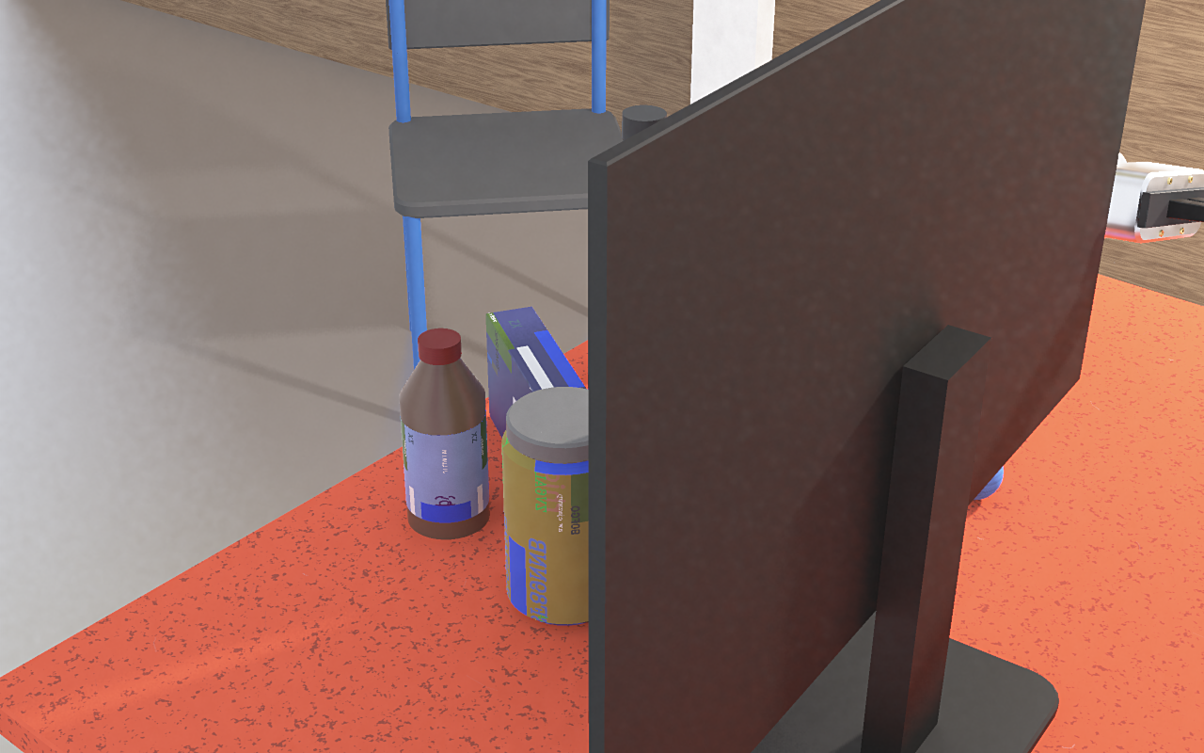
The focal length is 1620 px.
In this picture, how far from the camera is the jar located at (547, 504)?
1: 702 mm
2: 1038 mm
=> 2
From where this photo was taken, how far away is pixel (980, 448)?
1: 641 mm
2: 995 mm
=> 2
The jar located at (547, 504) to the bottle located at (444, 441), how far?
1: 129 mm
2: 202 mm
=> 1
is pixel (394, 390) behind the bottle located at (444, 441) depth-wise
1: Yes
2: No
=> 1
